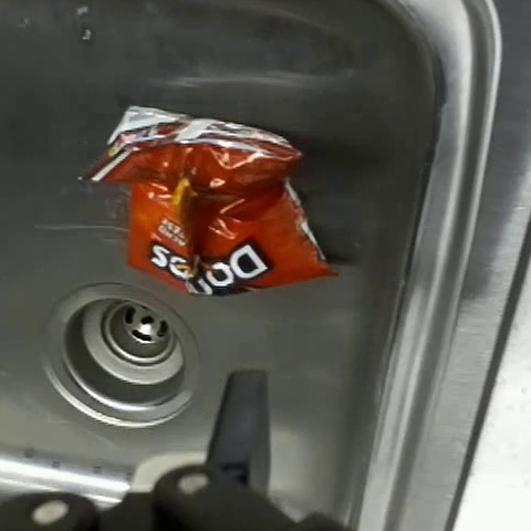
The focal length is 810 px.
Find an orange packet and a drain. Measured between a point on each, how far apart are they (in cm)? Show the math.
Orange packet: pixel (220, 211), depth ≈ 45.2 cm
Drain: pixel (123, 355), depth ≈ 60.5 cm
Difference in the image plane ≈ 13.0 cm
Depth difference = 60.5 - 45.2 = 15.3 cm
Distance = √(difference in the image plane² + depth difference²) = √(13.0² + 15.3²) = 20.1 cm
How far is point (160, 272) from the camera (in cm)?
48.6
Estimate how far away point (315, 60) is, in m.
0.446
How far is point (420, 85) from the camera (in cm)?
33.8
